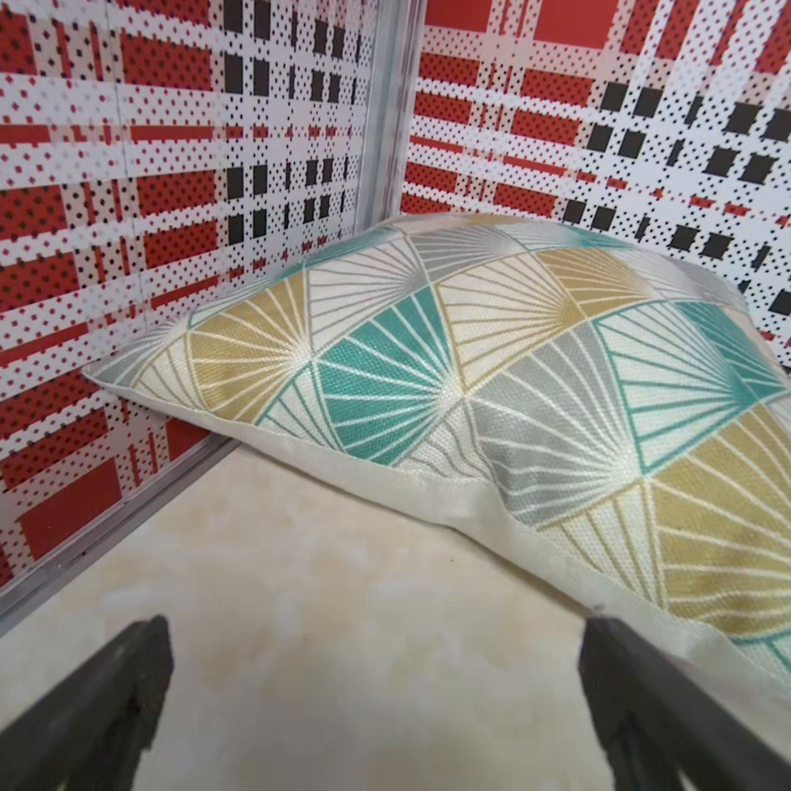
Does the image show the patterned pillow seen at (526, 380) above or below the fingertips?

In the image, the patterned pillow seen at (526, 380) is above the fingertips.

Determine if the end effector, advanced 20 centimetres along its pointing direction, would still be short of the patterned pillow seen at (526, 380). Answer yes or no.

no

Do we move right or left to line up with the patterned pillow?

Right, as far as I can tell.

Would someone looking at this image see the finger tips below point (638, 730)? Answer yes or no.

No.

